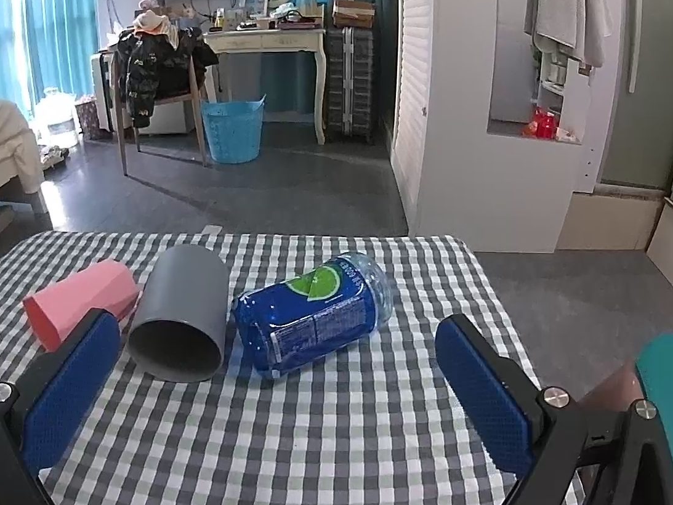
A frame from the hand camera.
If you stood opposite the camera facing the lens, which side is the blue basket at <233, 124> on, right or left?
right

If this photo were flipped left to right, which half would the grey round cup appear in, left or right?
right

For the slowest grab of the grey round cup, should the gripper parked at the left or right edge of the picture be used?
right

